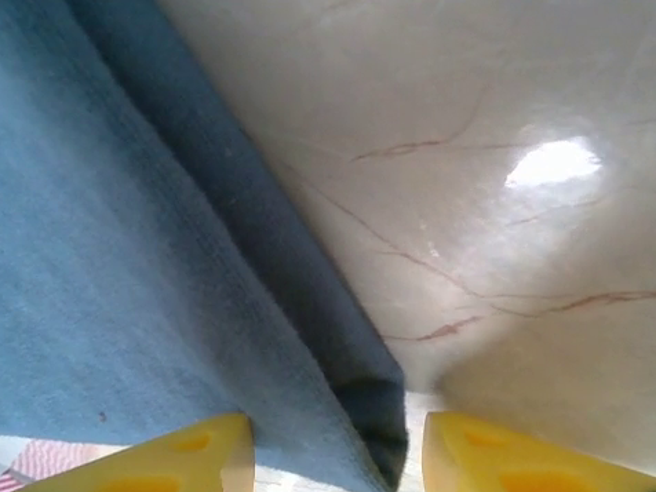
[request] Length of the straight line joining pixel (58,257) and pixel (170,261), in centimetres?
[reply] 2.7 cm
[request] Length of the straight line joining pixel (59,159) and pixel (558,418), in centimetres?
[reply] 8.3 cm
[request] Length of the straight line joining pixel (95,215) and pixel (385,204), in centimetres?
[reply] 4.3 cm
